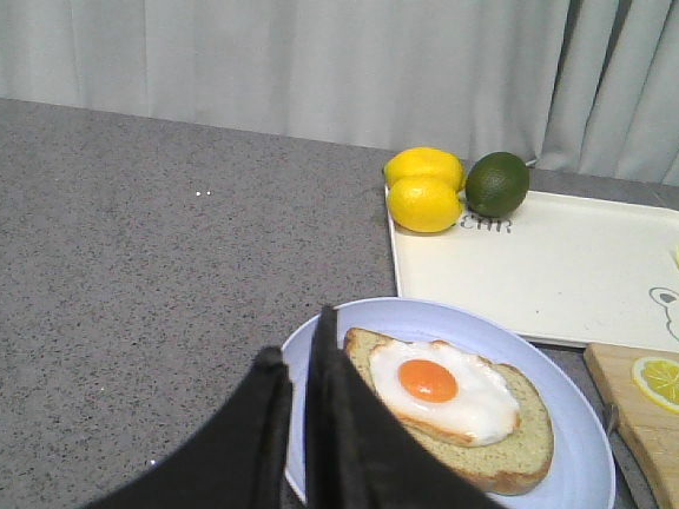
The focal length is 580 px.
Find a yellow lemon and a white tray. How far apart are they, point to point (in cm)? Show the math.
Yellow lemon: at (422, 203), depth ≈ 57.9 cm
White tray: at (569, 271), depth ≈ 58.4 cm
Difference across the image ≈ 16.3 cm
Depth difference = 58.4 − 57.9 = 0.5 cm
Straight-line distance = √(difference across the image² + depth difference²) = √(16.3² + 0.5²) = 16.3 cm
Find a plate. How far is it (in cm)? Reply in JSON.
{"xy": [572, 503], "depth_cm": 35.8}
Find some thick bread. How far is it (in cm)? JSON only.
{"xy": [509, 465], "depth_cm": 36.0}
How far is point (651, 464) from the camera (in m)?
0.385
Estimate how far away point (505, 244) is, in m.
0.614
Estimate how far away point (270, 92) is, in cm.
74.7
